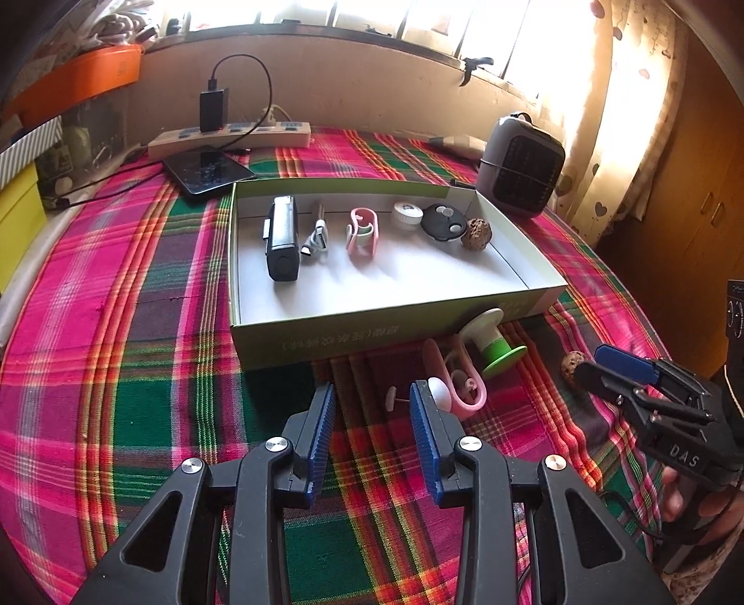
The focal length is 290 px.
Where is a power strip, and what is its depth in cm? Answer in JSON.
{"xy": [288, 133], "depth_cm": 33.4}
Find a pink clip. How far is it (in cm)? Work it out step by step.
Pixel: (362, 234)
Edge pixels: (347, 229), (378, 233)
Apparent size = sqrt((378 - 347)**2 + (233 - 229)**2) = 31 px
Actual size ~ 2.4 cm
Depth = focal length * actual size / apparent size = 290 * 2.4 / 31 = 22.5 cm
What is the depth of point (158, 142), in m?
0.271
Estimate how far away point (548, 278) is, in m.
0.212
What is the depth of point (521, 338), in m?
0.193
